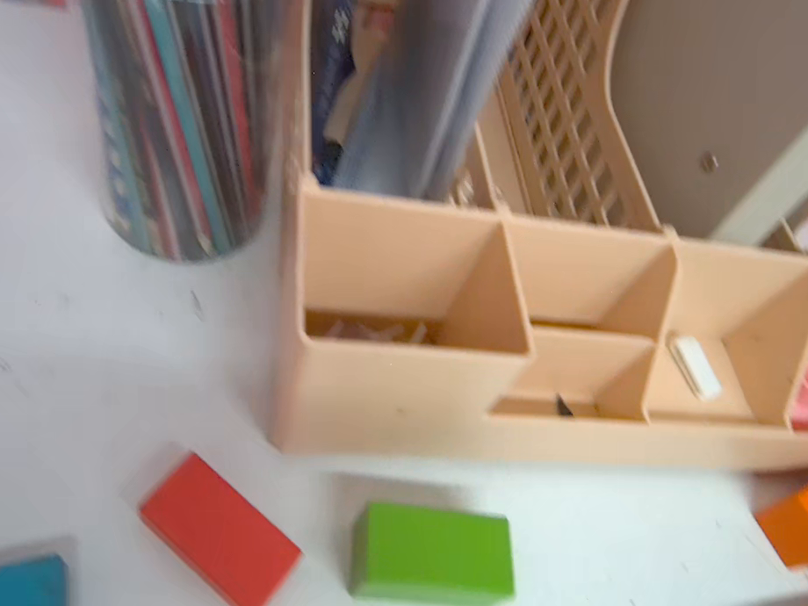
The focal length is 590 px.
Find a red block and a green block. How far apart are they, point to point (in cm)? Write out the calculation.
Red block: pixel (198, 512), depth ~ 22.9 cm
Green block: pixel (426, 556), depth ~ 22.6 cm
Gap in the image plane ~ 9.0 cm
Depth gap = 22.9 - 22.6 = 0.3 cm
Straight-line distance = sqrt(gap in the image plane**2 + depth gap**2) = sqrt(9.0**2 + 0.3**2) = 9.0 cm
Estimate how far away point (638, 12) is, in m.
0.301
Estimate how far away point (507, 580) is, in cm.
22.9
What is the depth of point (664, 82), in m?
0.284
